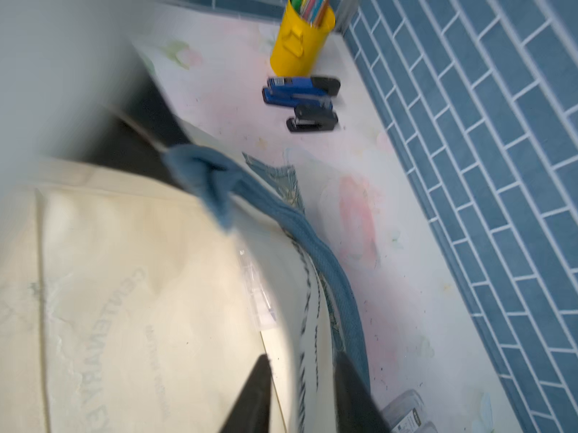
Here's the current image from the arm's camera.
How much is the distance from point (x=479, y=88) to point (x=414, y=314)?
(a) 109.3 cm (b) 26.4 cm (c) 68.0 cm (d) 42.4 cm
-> (d)
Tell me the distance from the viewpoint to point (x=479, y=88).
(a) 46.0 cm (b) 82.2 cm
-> (a)
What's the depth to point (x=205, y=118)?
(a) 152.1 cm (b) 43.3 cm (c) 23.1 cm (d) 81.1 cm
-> (b)
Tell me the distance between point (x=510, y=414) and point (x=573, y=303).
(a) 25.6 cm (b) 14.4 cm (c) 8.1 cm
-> (a)
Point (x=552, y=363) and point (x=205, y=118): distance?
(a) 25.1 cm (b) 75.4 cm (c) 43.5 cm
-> (b)
